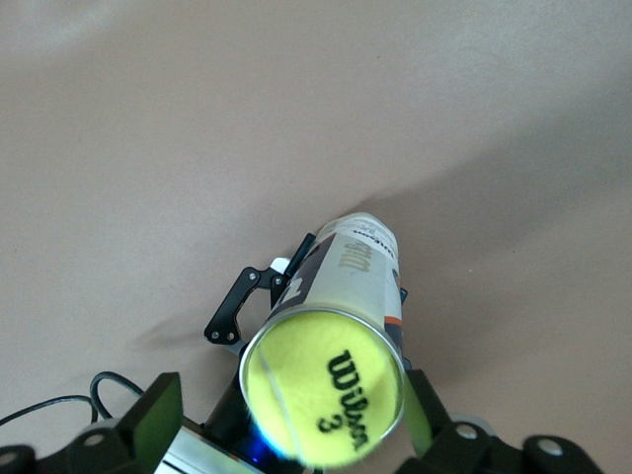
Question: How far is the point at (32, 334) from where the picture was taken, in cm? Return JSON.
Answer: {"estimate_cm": 46.5}

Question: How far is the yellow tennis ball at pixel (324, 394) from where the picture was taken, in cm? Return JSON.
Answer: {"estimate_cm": 15.9}

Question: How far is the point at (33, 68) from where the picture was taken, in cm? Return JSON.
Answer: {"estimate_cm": 37.5}

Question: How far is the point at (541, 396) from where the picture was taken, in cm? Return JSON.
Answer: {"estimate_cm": 36.7}

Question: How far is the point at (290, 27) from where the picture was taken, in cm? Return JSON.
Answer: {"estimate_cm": 32.4}

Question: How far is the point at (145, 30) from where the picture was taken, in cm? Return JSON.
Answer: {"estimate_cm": 34.6}

